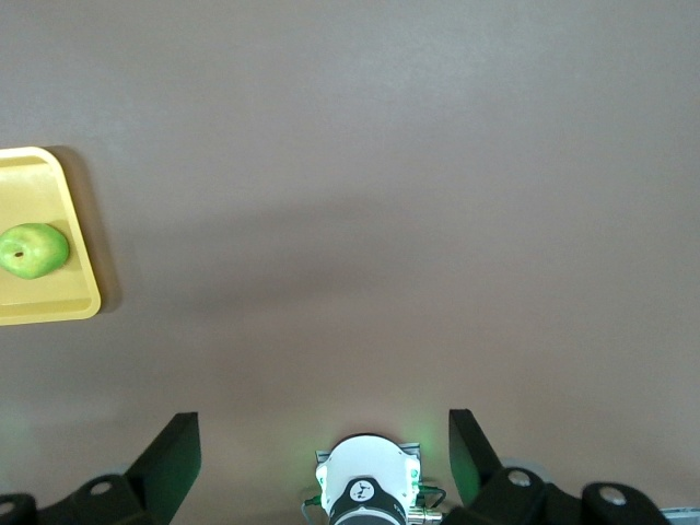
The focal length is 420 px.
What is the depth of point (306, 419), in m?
0.744
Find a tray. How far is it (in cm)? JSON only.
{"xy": [48, 302], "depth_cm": 68.3}
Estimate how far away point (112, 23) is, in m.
0.557
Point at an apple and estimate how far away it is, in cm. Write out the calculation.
Pixel: (33, 249)
Edge pixels: (35, 223), (35, 278)
Span in the image = 278 − 223 = 55 px
Physical span ≈ 7.8 cm
Distance from the camera = focal length × physical span ÷ span in the image = 420 × 7.8 ÷ 55 = 59.6 cm
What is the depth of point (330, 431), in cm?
75.0
